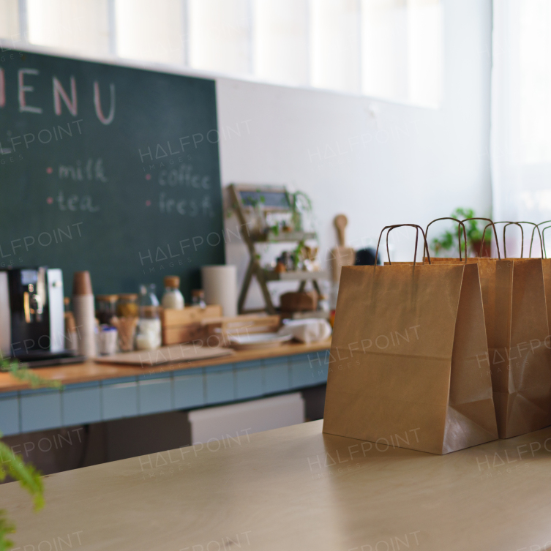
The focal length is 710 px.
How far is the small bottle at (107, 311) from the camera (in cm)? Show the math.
Edge pixels: (106, 294), (106, 324)
True size ~ 12.2 cm
Apparent size = 324 - 294 = 30 px
Depth = focal length * true size / apparent size = 710 * 12.2 / 30 = 288.7 cm
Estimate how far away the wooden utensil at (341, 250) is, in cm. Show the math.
Edge pixels: (338, 214), (337, 284)
True size ~ 35.9 cm
Apparent size = sqrt((338 - 337)**2 + (284 - 214)**2) = 70 px
Depth = focal length * true size / apparent size = 710 * 35.9 / 70 = 364.1 cm
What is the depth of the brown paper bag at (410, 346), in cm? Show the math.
Edge pixels: (416, 262), (416, 450)
True size ~ 29.3 cm
Apparent size = 450 - 262 = 188 px
Depth = focal length * true size / apparent size = 710 * 29.3 / 188 = 110.7 cm
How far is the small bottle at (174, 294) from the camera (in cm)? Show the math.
Edge pixels: (172, 275), (172, 309)
True size ~ 14.2 cm
Apparent size = 309 - 275 = 34 px
Depth = focal length * true size / apparent size = 710 * 14.2 / 34 = 296.5 cm
